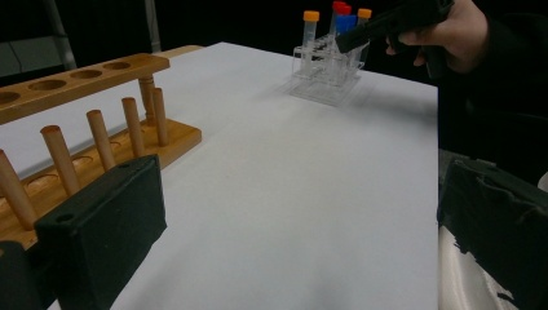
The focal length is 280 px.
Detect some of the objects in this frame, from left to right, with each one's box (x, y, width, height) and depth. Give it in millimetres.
1. wooden test tube rack: [0, 54, 202, 195]; 276 mm
2. clear plastic tube rack: [290, 12, 78, 94]; 431 mm
3. blue-capped test tube: [301, 10, 18, 65]; 389 mm

